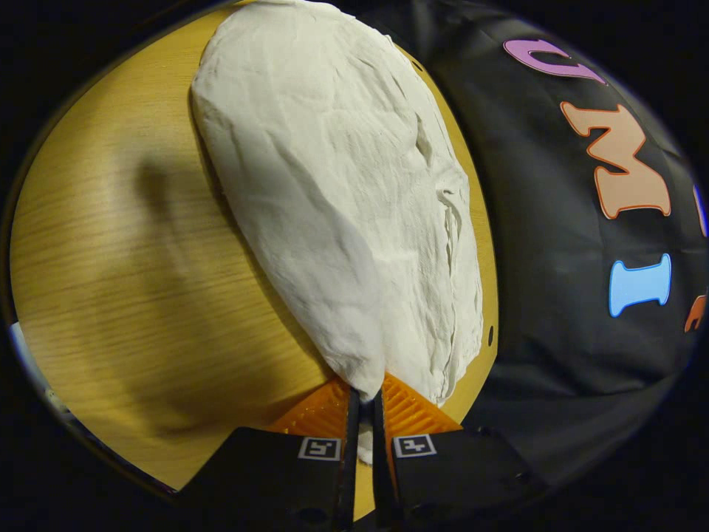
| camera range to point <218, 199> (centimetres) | 8.3 |
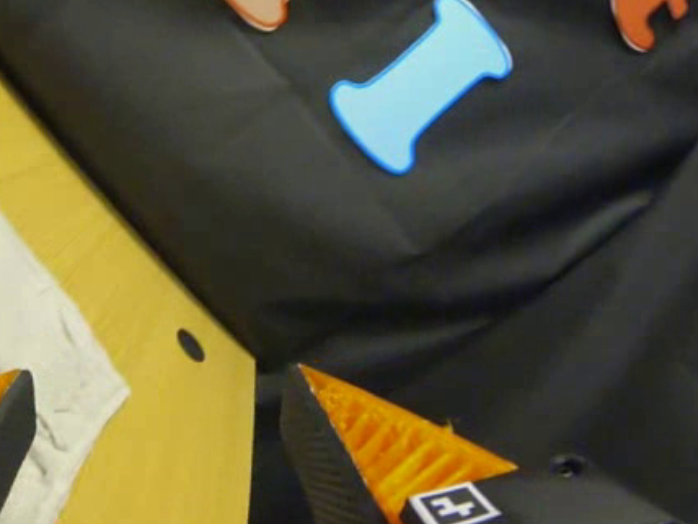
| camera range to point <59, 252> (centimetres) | 49.3 |
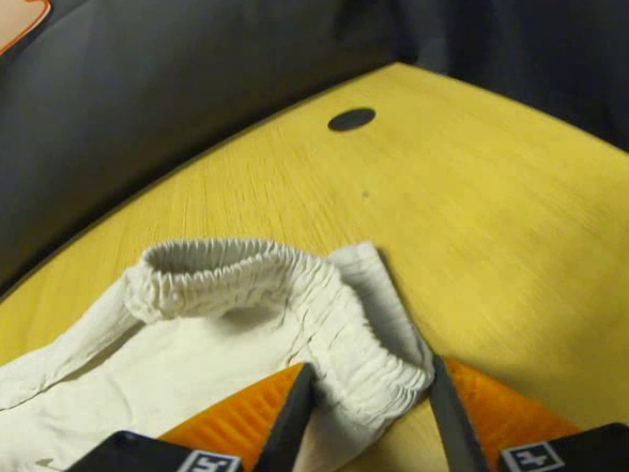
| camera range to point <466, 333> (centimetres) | 13.6 |
